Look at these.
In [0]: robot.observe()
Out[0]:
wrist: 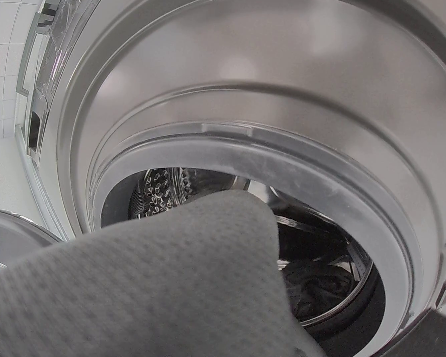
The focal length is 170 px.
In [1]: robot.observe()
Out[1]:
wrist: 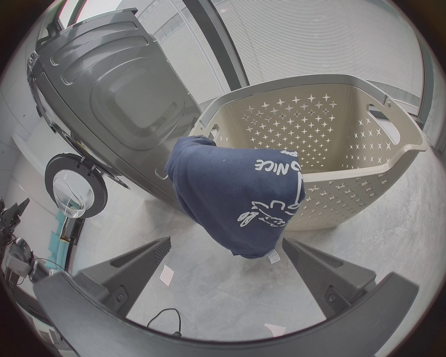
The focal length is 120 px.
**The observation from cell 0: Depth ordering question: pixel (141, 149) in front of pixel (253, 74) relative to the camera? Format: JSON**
{"value": false}

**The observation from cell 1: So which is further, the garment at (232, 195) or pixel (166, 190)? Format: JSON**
{"value": "pixel (166, 190)"}

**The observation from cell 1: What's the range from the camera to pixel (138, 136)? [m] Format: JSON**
{"value_m": 0.272}

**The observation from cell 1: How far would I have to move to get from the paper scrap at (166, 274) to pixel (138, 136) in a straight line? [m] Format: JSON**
{"value_m": 0.552}

